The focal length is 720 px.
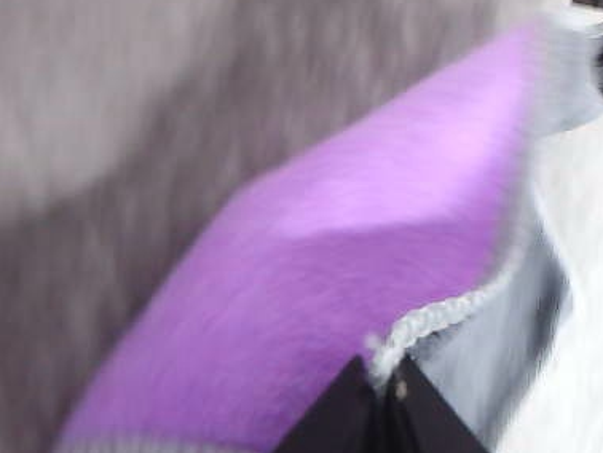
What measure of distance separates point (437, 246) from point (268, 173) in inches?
1.76

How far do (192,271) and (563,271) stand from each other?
24.7 cm

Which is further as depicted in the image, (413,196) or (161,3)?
(413,196)

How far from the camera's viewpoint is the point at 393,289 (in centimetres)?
15.9

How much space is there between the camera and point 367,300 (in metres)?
0.155

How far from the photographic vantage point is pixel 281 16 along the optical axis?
0.180m

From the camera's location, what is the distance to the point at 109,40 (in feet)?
0.461

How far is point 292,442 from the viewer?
0.094m

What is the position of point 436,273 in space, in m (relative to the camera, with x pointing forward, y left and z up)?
(0.167, -0.031, -0.011)

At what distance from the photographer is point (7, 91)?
0.125 m

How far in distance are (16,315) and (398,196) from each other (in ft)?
0.302

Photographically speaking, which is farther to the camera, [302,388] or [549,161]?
[549,161]

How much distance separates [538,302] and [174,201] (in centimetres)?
21.9

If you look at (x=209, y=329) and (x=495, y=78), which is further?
(x=495, y=78)

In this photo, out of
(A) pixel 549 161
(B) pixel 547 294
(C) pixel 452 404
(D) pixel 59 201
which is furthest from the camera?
(A) pixel 549 161

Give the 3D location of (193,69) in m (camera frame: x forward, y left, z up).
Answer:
(0.157, 0.023, 0.034)

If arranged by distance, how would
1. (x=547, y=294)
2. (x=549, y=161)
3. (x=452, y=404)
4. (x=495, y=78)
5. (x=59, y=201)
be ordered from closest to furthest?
(x=59, y=201) < (x=495, y=78) < (x=452, y=404) < (x=547, y=294) < (x=549, y=161)

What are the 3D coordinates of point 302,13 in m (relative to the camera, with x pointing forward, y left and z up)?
(0.186, 0.000, 0.055)

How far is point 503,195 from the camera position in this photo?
7.66 inches

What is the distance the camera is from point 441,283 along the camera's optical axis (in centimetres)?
16.5

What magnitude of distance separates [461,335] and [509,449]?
9.2 cm

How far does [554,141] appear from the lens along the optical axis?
1.194 feet
